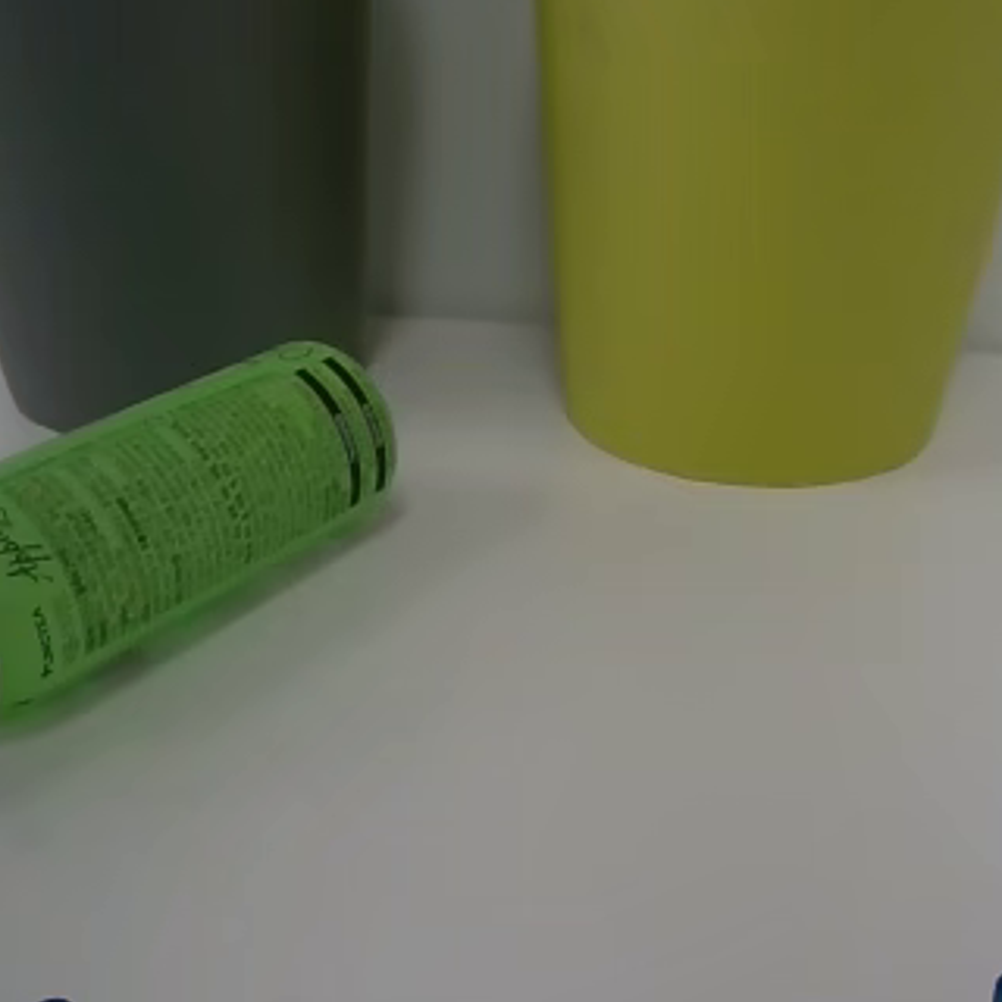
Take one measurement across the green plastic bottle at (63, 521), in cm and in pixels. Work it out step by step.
Actual size ≈ 5.9 cm
Edge pixels: (33, 450), (119, 651)
Apparent size = √((119 - 33)² + (651 - 450)²) = 219 px
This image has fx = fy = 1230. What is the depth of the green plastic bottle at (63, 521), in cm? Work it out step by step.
Depth = focal length × actual size / apparent size = 1230 × 5.9 / 219 = 33.1 cm
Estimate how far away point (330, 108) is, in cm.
46.8
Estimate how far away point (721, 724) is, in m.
0.34
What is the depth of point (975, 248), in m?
0.45
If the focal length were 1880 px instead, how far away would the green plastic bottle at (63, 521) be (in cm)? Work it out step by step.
Depth = focal length × actual size / apparent size = 1880 × 5.9 / 219 = 50.6 cm
